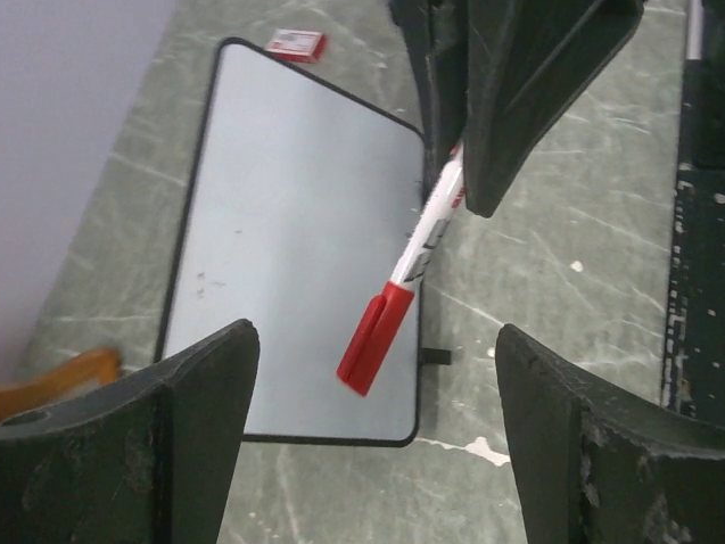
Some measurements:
- What is the depth value of the spot at (x=181, y=331)? Reply in plain English.
- Around 0.317 m.
- Estimate how far from the lens the spot at (x=354, y=156) is. Reply in plain English.
- That's 0.433 m.
- Guess how far the spot at (x=228, y=131) is from the lens. Reply in plain English.
- The depth is 0.368 m.
